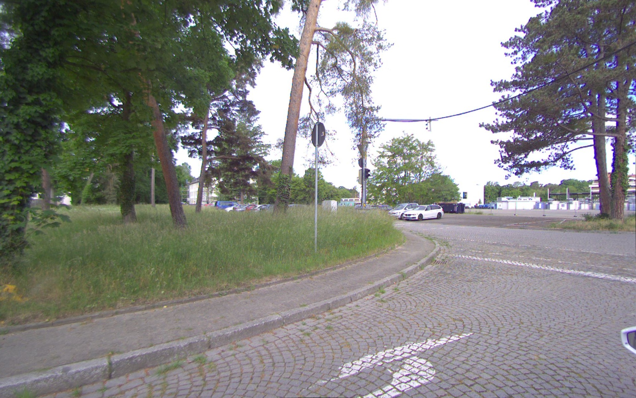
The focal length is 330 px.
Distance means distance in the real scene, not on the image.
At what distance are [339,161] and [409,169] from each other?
116 feet

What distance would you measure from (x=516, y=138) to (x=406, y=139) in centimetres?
1712

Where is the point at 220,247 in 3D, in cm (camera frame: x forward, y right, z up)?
(668, -204, -90)

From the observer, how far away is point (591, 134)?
2394cm

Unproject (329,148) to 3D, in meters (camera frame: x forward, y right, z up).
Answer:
(16.39, 0.45, 2.58)

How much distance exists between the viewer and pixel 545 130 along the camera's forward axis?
24309mm

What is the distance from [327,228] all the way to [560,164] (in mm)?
30690

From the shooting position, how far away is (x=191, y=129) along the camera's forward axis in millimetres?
28805

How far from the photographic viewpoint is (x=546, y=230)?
58.7 feet

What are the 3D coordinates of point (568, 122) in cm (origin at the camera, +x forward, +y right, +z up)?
(2257, 1719, 525)

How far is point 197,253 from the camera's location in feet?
19.9

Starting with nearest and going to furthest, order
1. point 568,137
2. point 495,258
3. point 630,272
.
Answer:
point 630,272 → point 495,258 → point 568,137

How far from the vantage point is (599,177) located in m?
23.9

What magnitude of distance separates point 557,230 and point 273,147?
1563 cm

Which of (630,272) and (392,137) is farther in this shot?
(392,137)

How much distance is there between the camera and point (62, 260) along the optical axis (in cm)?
505

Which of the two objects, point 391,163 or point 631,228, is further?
point 391,163

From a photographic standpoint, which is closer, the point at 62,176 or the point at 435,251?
the point at 435,251

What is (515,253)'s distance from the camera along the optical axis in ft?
32.8

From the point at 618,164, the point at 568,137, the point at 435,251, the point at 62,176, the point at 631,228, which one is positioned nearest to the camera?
the point at 435,251

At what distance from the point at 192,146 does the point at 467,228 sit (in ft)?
81.1

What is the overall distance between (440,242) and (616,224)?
46.5ft

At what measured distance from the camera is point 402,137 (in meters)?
41.5
